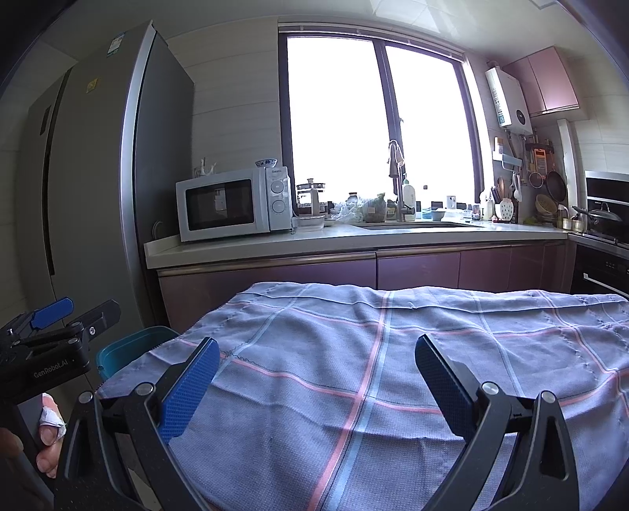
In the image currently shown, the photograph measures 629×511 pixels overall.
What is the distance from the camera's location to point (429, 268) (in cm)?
77.5

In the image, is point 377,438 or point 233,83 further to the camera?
point 233,83

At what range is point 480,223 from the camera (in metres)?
1.175

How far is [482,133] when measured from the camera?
1259mm

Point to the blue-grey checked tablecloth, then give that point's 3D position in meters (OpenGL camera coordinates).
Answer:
(393, 354), at (0.093, -0.100, -0.271)

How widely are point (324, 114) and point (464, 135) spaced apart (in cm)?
106.3

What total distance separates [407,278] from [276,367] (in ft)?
2.049

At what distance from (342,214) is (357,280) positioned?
1.858 feet

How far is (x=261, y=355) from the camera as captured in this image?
11.17 inches

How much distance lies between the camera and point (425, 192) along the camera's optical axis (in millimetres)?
1243

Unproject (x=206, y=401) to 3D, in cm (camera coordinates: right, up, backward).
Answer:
(-11.2, -13.2, -20.2)

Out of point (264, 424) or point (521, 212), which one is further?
point (521, 212)

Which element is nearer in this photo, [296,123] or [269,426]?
[269,426]

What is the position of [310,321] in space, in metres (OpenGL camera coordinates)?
(-0.010, -0.075, -0.362)

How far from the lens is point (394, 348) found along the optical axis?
0.930ft

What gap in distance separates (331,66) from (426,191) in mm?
1023

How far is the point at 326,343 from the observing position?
0.304 meters

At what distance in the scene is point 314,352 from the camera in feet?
0.943
